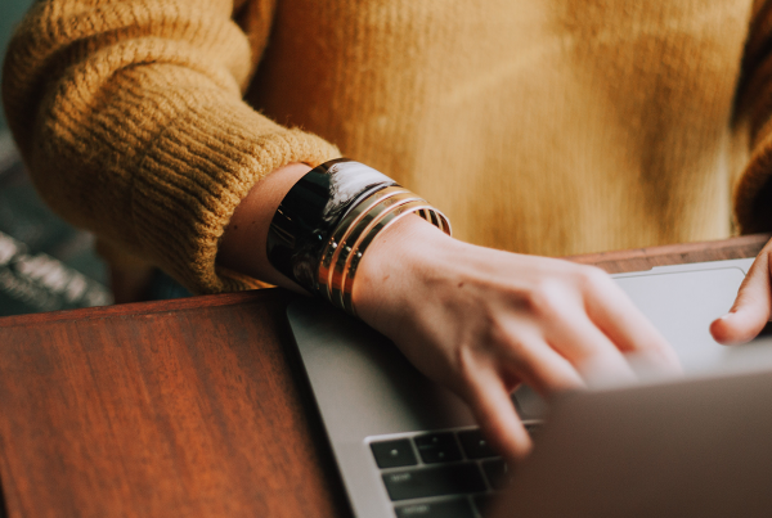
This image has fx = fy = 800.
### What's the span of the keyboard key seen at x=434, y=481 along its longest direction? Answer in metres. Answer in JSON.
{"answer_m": 0.033}

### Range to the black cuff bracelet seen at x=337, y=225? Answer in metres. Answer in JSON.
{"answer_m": 0.329}

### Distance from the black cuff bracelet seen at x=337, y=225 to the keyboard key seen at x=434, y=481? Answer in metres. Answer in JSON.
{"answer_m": 0.112}

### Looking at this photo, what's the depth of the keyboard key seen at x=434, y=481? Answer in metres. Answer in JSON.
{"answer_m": 0.272}

